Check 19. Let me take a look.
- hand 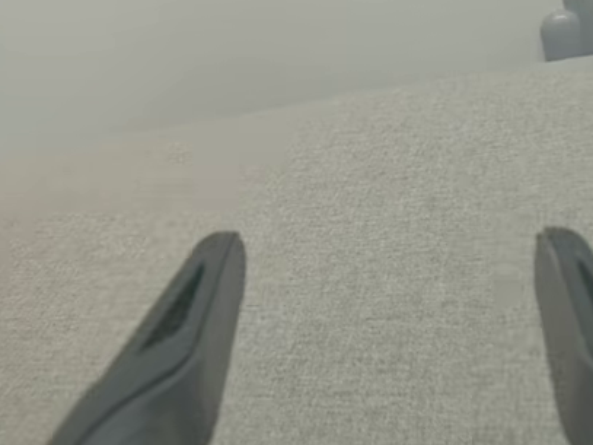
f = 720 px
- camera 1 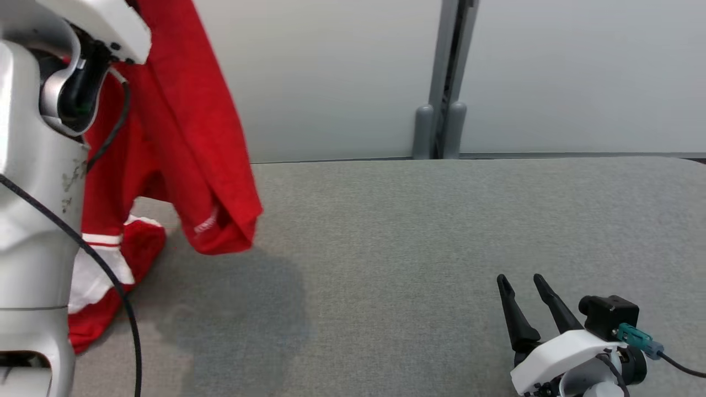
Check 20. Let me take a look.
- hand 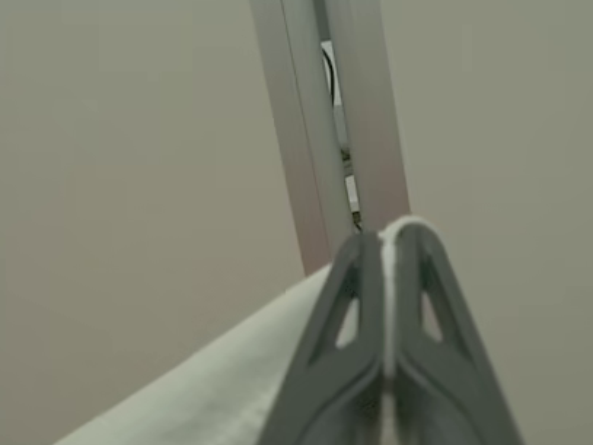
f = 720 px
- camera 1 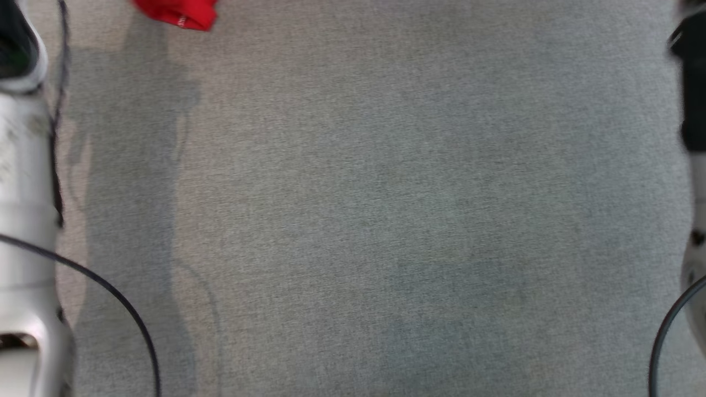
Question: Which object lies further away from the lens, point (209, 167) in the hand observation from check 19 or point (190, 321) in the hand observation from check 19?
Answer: Point (209, 167) in the hand observation from check 19.

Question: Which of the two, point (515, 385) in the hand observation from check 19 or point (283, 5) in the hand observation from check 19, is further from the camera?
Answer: Point (283, 5) in the hand observation from check 19.

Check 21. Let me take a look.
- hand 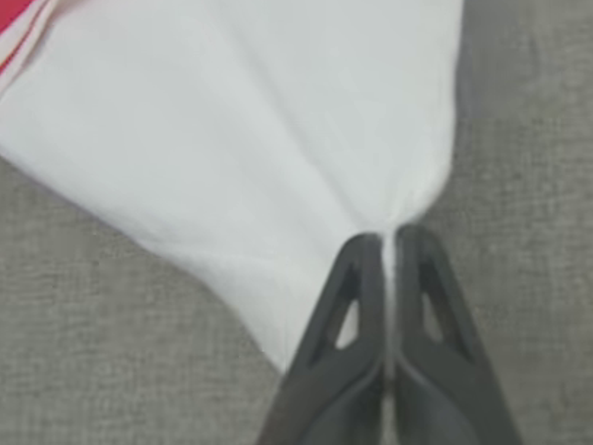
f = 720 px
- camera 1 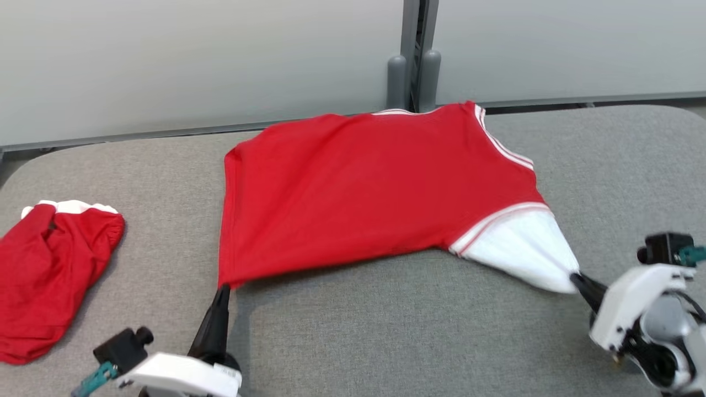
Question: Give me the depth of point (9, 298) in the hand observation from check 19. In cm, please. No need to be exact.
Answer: 35 centimeters.

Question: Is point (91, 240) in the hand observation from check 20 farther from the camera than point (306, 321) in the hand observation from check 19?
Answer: Yes.

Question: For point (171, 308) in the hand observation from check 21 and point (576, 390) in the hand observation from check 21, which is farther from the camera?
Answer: Point (171, 308) in the hand observation from check 21.

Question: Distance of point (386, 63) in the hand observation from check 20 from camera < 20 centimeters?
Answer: No.

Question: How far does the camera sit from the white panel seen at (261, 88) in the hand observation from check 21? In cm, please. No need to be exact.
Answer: 14 centimeters.

